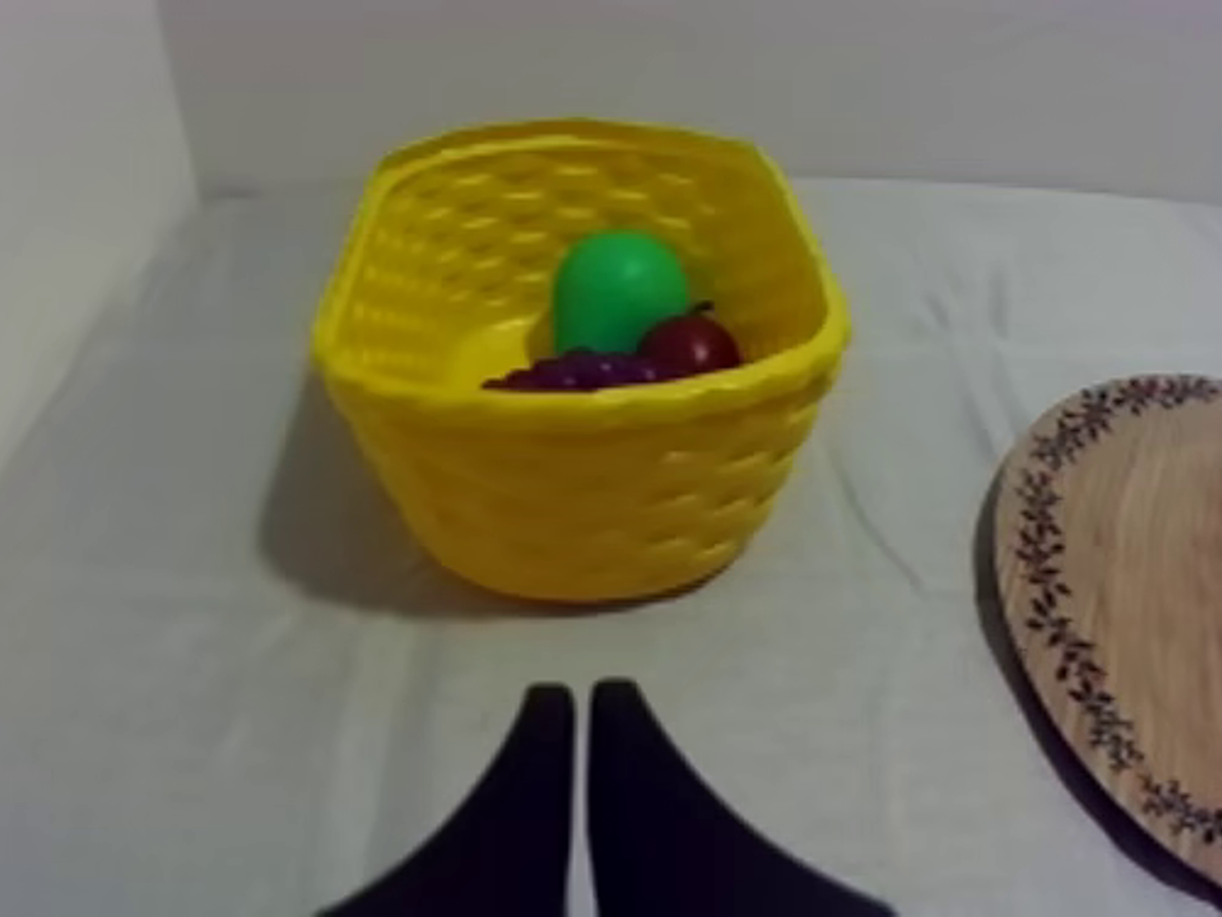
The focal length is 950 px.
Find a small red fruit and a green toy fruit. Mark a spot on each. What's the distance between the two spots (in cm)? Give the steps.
Small red fruit: pixel (686, 345), depth ≈ 40.3 cm
Green toy fruit: pixel (618, 284), depth ≈ 43.2 cm
Gap across the image ≈ 4.2 cm
Depth gap = 43.2 - 40.3 = 2.9 cm
Distance = √(gap across the image² + depth gap²) = √(4.2² + 2.9²) = 5.1 cm
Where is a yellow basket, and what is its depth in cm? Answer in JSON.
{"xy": [584, 498], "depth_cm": 30.5}
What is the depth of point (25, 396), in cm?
48.2
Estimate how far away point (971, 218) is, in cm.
57.6
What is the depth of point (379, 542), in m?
0.40
